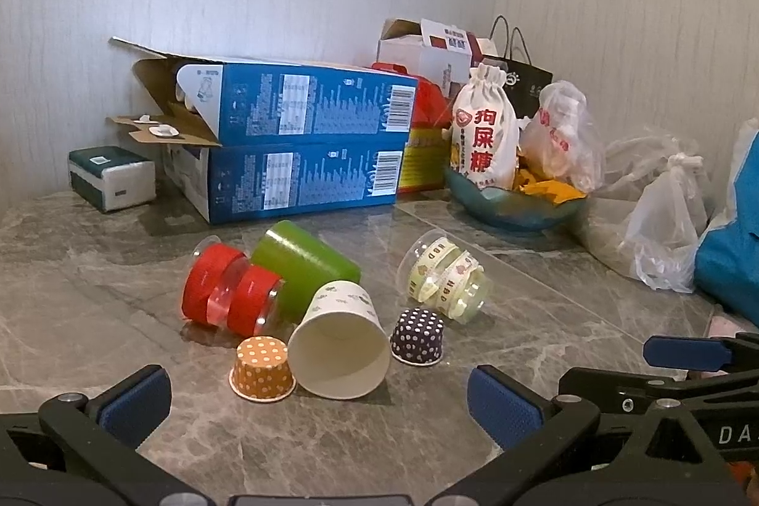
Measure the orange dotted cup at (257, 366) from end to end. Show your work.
True size ≈ 4.7 cm
Opposite edges: (250, 337), (267, 402)
Size in the image = √((267 − 250)² + (402 − 337)²) = 67 px
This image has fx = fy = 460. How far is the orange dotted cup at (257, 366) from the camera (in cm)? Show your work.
Distance = focal length × true size / size in the image = 460 × 4.7 / 67 = 32.3 cm
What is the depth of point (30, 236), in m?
0.502
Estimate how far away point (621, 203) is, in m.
0.604
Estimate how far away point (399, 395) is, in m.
0.330
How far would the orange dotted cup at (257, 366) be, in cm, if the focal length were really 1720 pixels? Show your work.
Distance = focal length × true size / size in the image = 1720 × 4.7 / 67 = 120.7 cm
